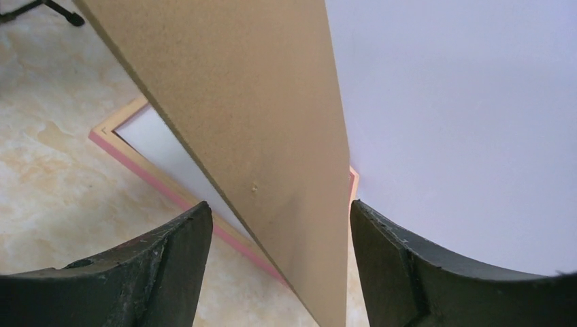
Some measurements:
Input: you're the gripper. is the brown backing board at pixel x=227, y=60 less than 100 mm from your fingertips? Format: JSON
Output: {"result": true}
